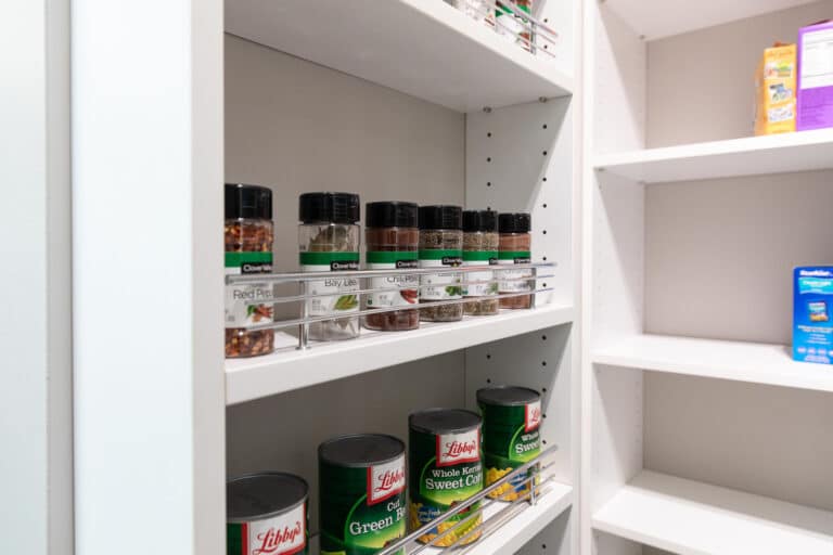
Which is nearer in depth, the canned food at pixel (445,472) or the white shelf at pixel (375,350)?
the white shelf
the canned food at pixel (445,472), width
around 0.061 meters
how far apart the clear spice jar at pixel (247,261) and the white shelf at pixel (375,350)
around 0.111 meters
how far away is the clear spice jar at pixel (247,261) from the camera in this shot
around 0.448 meters
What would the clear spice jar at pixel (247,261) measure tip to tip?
around 0.107 meters
